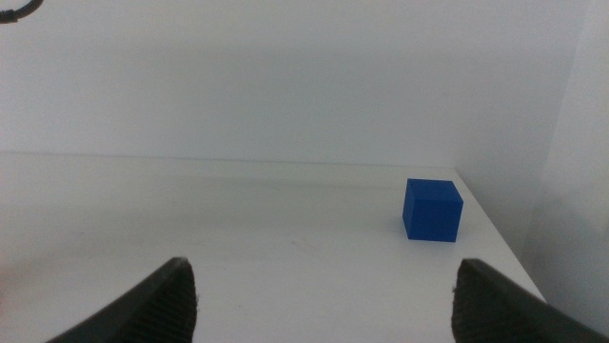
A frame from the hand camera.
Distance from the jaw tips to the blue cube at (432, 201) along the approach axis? 32.7 cm
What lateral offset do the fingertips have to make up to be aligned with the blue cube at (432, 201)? Right 13.2 cm
